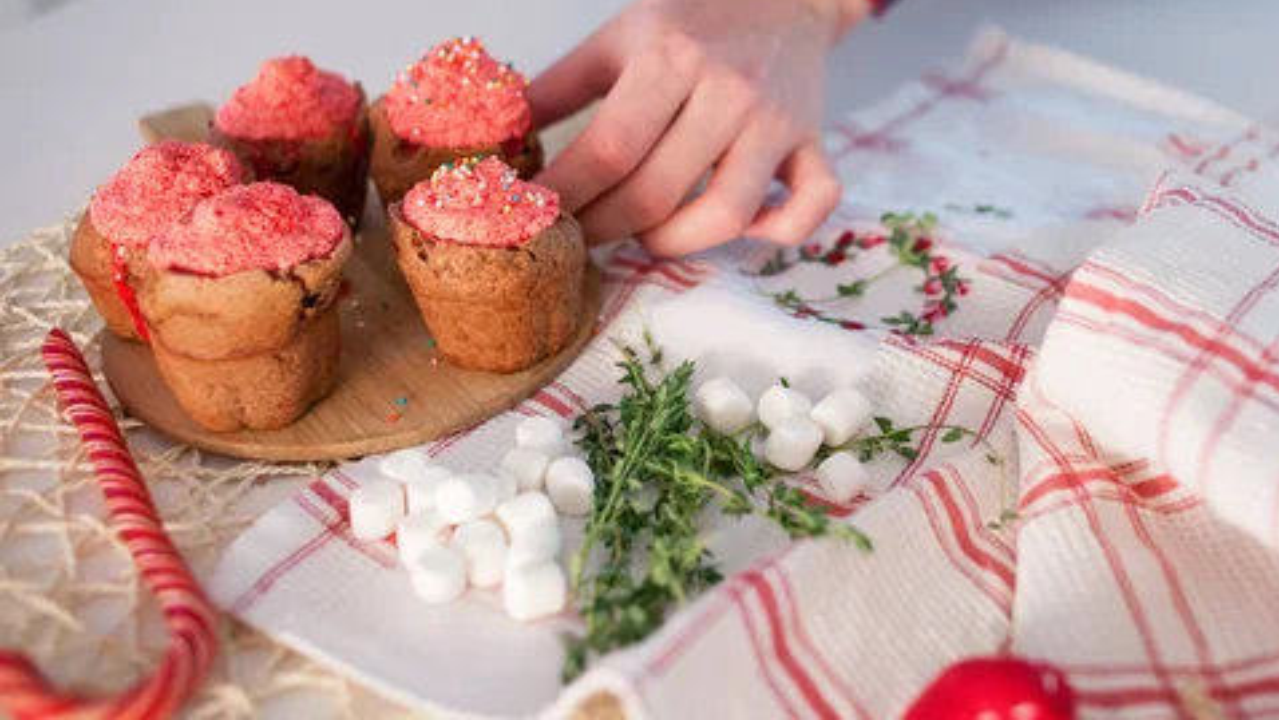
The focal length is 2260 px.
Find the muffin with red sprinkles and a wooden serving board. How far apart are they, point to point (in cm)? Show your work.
Muffin with red sprinkles: pixel (247, 306), depth ≈ 71.5 cm
Wooden serving board: pixel (367, 362), depth ≈ 77.3 cm
Gap across the image ≈ 3.5 cm
Depth gap = 77.3 - 71.5 = 5.8 cm
Total distance = √(gap across the image² + depth gap²) = √(3.5² + 5.8²) = 6.8 cm
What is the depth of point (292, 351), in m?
0.727
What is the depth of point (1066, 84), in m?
0.992
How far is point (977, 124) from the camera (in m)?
0.958
